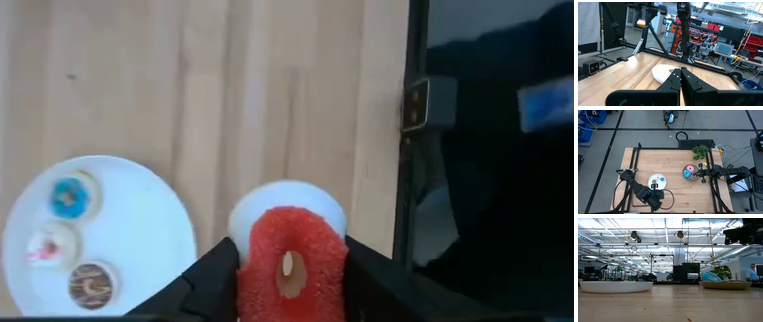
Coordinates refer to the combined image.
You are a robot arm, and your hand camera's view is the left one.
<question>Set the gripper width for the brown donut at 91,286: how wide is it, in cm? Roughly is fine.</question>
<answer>4 cm</answer>
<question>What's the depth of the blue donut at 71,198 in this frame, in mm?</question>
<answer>336 mm</answer>
